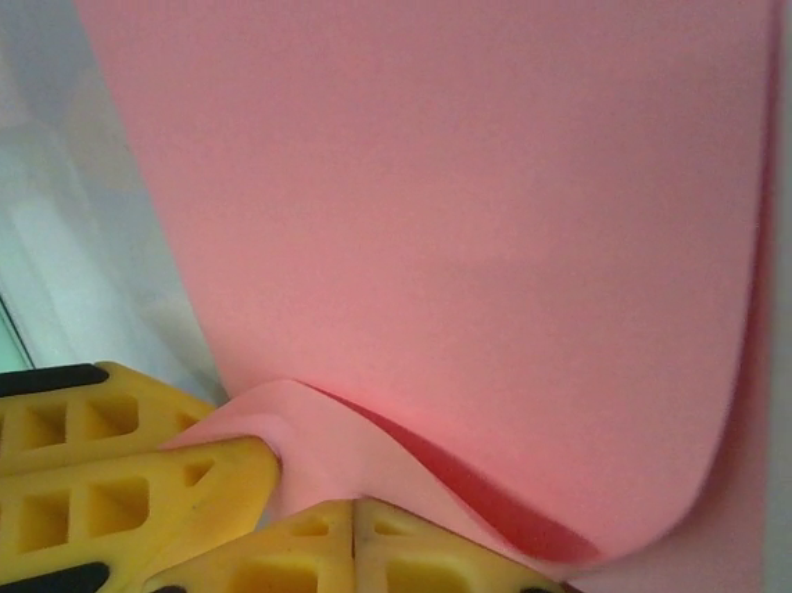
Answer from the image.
From the hand's current position, the sheet at (459, 208) is to the right.
